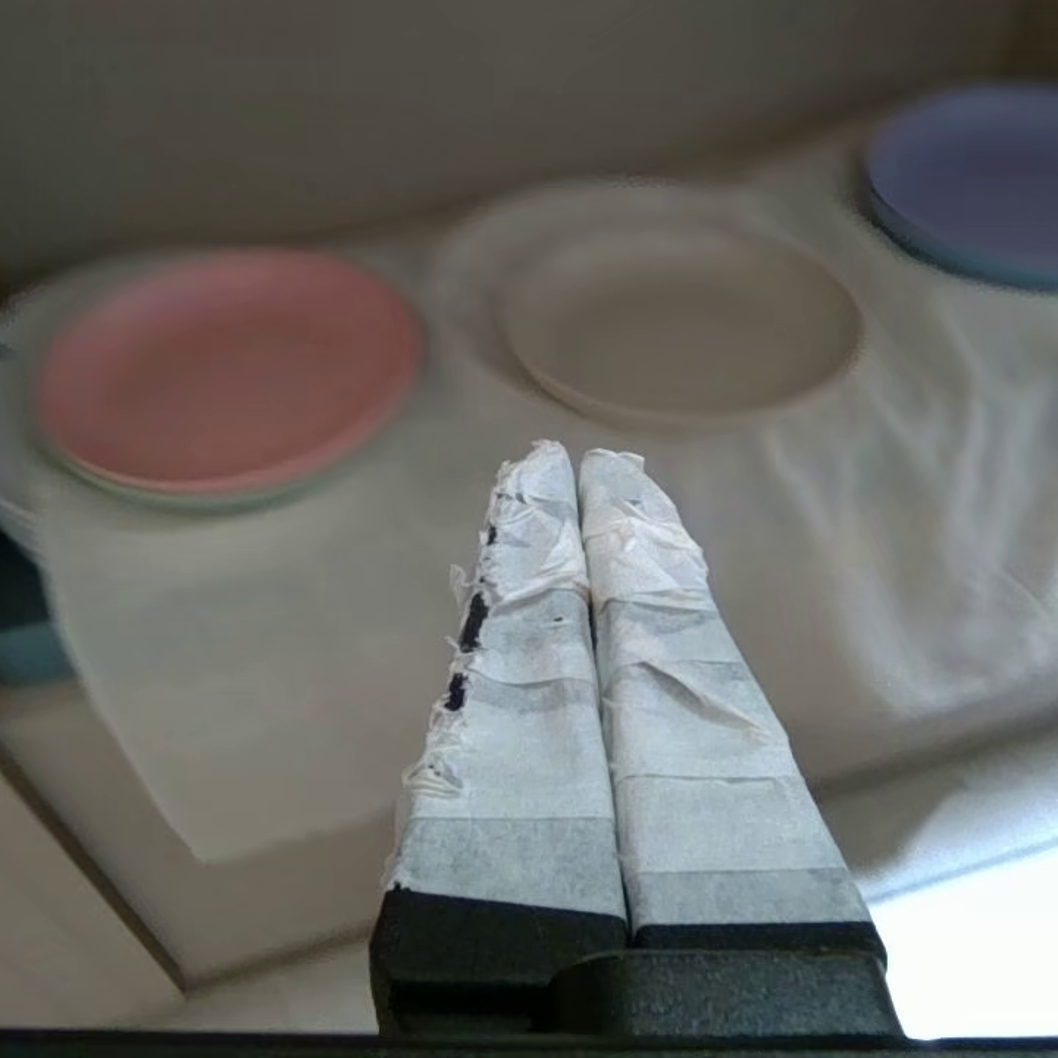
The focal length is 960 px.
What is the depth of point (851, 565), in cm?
55.4
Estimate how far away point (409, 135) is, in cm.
65.4
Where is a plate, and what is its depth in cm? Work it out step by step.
Location: (222, 379)
Endpoints: (36, 411), (419, 342)
Size in the image = sqrt((419 - 36)^2 + (411 - 342)^2) = 389 px
Physical size ≈ 19.9 cm
Depth = focal length * physical size / size in the image = 960 * 19.9 / 389 = 49.1 cm
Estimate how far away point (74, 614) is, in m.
0.44
